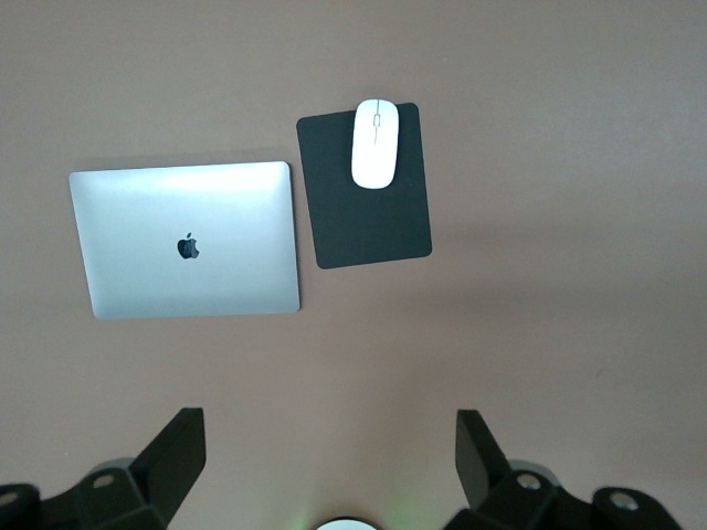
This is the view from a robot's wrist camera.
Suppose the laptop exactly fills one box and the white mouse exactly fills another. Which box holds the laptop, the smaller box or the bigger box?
the bigger box
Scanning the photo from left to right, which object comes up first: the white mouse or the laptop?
the laptop
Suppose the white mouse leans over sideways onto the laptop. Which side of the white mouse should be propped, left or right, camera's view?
left
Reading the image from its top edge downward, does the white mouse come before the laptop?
yes
